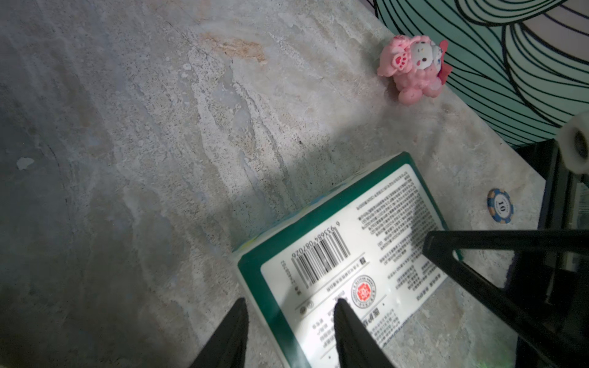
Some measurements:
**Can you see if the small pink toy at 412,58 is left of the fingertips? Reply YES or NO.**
NO

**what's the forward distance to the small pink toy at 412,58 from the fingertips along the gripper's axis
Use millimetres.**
169 millimetres

